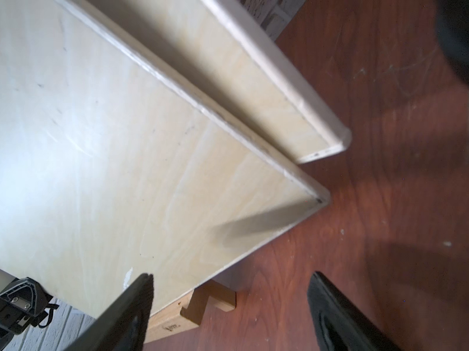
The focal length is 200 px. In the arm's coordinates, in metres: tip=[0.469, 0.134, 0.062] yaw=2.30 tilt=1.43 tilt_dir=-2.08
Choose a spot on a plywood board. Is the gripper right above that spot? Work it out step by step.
Plywood board: at (116, 179)
Where the gripper would land: (319, 298)
Offset right in the picture ~ -0.004 m
Offset up in the picture ~ 0.041 m
Picture right, in the arm's axes = (cos(yaw), sin(yaw)) = (cos(2.30), sin(2.30)) = (-0.666, 0.746)
Picture up, in the arm's axes = (-sin(yaw), cos(yaw)) = (-0.746, -0.666)
Move = offset right * picture right + offset up * picture up = -0.004 * (-0.666, 0.746) + 0.041 * (-0.746, -0.666) = (-0.028, -0.030) m
Goal = tip + move = (0.469, 0.134) + (-0.028, -0.030) = (0.441, 0.104) m
Length of the move = sqrt((-0.028)**2 + (-0.030)**2) = 0.041 m
Lined up (within 0.02 m)? 0.041 >= 0.02, so no
